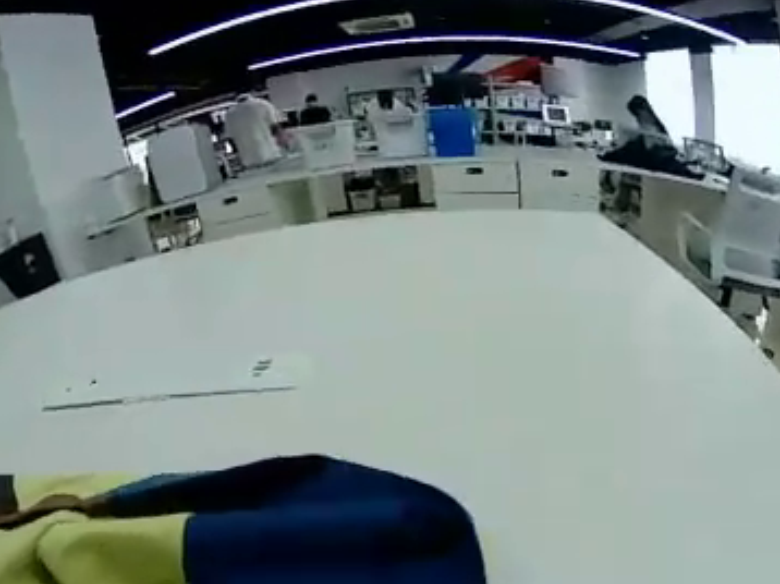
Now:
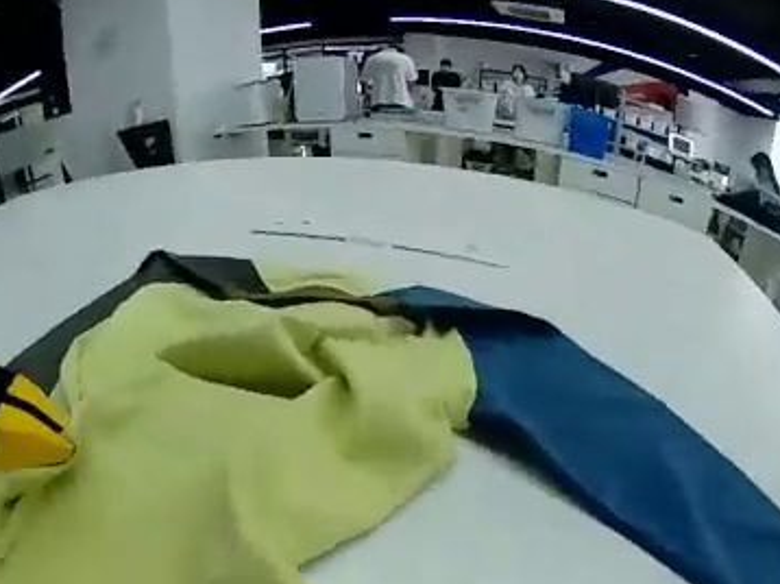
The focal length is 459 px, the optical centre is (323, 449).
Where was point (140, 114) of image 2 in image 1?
[14, 233]
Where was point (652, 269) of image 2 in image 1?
[516, 299]
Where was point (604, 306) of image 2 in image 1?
[428, 410]
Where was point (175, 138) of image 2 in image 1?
[52, 250]
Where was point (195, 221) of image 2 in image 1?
[4, 398]
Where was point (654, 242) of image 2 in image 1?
[523, 252]
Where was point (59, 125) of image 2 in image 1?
out of view
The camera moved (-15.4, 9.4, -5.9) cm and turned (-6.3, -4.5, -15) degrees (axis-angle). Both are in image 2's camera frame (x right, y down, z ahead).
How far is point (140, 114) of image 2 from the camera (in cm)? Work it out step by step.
Same point in image 1: (14, 233)
Lens distortion: too large to triangulate
Depth by eye ≈ 203.6 cm
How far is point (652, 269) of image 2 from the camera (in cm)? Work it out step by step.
Same point in image 1: (516, 299)
Lens distortion: too large to triangulate
Depth by eye ≈ 43.2 cm
